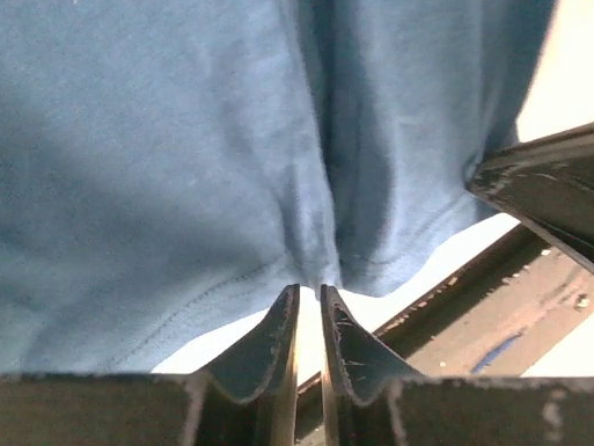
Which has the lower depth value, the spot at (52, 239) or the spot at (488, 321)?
Should be the spot at (52, 239).
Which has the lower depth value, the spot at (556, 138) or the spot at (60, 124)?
Should be the spot at (60, 124).
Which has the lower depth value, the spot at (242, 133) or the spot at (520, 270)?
Should be the spot at (242, 133).
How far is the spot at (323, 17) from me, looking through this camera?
Roughly 12.4cm.
